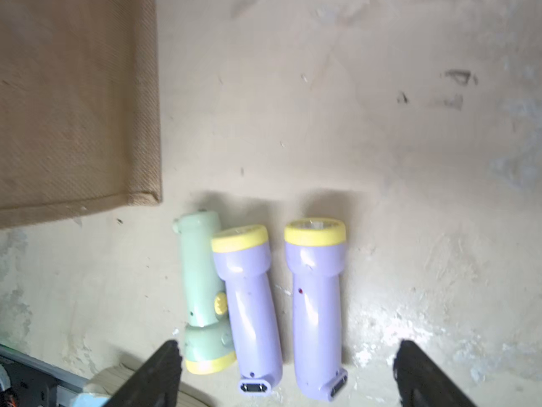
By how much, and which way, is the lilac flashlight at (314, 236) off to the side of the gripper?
16 millimetres right
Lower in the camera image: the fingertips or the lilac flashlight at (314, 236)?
the fingertips
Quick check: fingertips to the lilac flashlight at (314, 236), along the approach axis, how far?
98 millimetres
